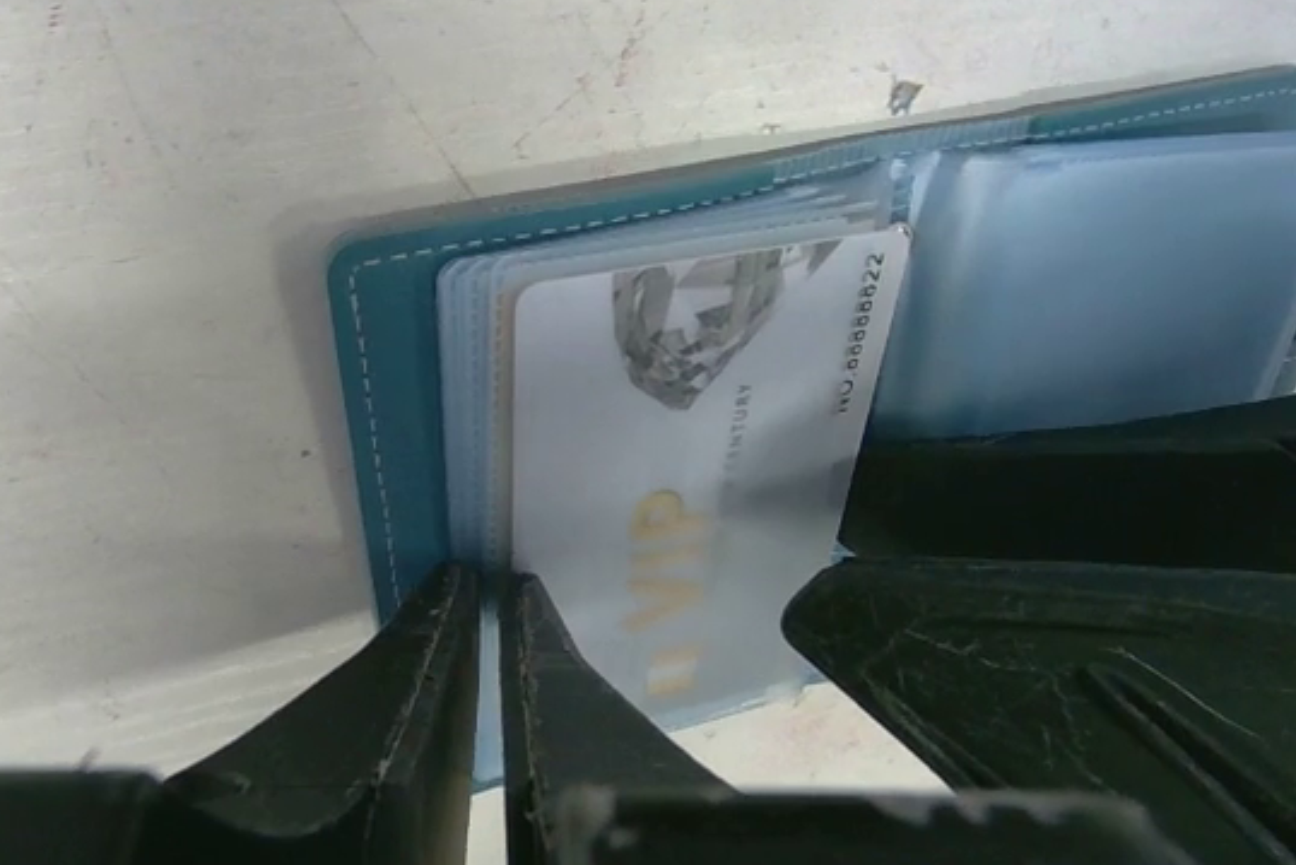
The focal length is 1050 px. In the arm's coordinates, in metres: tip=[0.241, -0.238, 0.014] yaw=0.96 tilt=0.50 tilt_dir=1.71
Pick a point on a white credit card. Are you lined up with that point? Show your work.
White credit card: at (697, 360)
Going straight down, the gripper lands at: (470, 561)
Gap right in the picture: about 0.030 m
Gap up in the picture: about 0.032 m
Picture right, in the arm's axes = (cos(yaw), sin(yaw)) = (cos(0.96), sin(0.96)) = (0.574, 0.819)
Picture up, in the arm's axes = (-sin(yaw), cos(yaw)) = (-0.819, 0.574)
Move = gap right * picture right + gap up * picture up = 0.030 * (0.574, 0.819) + 0.032 * (-0.819, 0.574) = (-0.009, 0.043) m
Goal = tip + move = (0.241, -0.238) + (-0.009, 0.043) = (0.232, -0.195) m
Distance to move = sqrt((-0.009)^2 + 0.043^2) = 0.044 m
Lined up (within 0.02 m)? 0.044 >= 0.02, so no
